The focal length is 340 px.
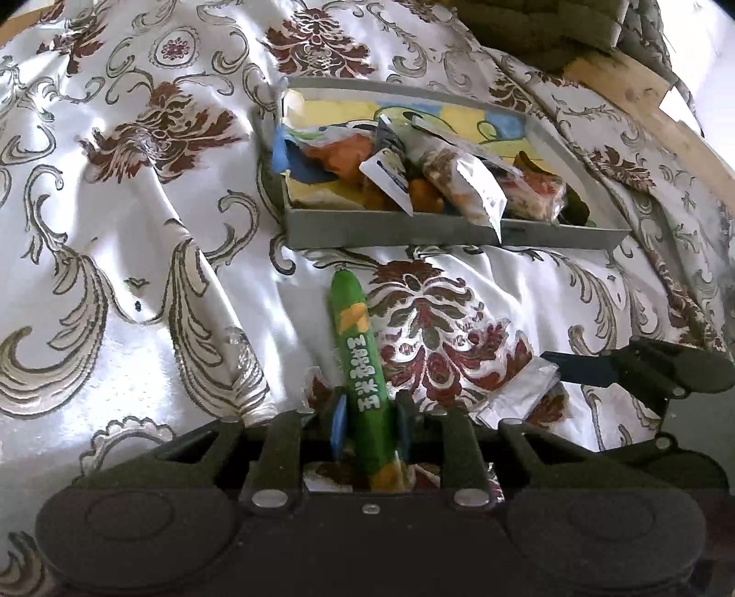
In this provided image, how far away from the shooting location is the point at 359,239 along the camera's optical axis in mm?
214

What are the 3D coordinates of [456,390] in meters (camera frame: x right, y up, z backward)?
(0.045, -0.039, -0.178)

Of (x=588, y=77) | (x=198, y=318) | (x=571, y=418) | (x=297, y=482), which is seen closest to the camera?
(x=297, y=482)

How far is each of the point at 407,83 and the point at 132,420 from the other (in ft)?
1.634

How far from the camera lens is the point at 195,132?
23.1cm

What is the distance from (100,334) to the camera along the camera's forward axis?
0.105m

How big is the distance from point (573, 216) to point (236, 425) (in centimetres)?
30.2

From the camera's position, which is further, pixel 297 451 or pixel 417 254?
pixel 417 254

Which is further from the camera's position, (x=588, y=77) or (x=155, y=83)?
(x=588, y=77)

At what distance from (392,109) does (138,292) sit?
35.4 cm

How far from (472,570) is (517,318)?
0.622 ft

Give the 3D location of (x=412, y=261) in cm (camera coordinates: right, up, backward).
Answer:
(2.6, 3.5, -21.4)

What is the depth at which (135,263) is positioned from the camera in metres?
0.131

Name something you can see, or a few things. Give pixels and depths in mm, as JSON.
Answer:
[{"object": "green snack stick", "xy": [361, 368], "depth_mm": 148}, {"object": "grey tray", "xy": [414, 230], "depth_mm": 216}, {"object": "patterned tablecloth", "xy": [138, 230], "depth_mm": 137}]

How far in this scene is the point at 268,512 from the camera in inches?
2.13

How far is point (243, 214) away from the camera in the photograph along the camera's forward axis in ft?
0.649

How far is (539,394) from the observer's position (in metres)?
0.175

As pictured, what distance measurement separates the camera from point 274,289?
182 mm
